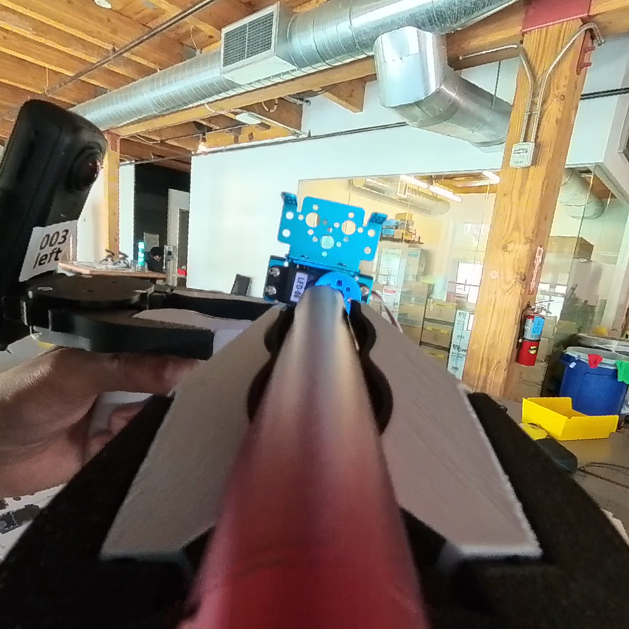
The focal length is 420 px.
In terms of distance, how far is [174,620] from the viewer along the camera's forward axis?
0.160 ft

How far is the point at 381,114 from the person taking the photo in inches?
198.76

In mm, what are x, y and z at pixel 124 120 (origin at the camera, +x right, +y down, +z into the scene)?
(-2242, -2247, 5292)

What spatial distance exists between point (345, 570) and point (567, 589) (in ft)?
0.117

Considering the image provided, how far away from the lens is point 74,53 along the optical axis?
4597 millimetres

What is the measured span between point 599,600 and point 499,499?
0.71 inches

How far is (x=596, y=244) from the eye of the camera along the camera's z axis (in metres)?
4.216

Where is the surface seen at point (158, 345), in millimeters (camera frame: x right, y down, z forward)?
(-70, 16, 189)

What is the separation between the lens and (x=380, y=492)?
55mm

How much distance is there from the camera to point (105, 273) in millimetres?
3859

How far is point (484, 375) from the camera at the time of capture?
8.803 ft

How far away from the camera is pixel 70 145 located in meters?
0.202

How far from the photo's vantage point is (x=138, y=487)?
0.071 meters

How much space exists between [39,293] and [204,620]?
0.196 meters

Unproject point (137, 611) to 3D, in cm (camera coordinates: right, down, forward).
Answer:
(-2.3, 4.0, 5.3)
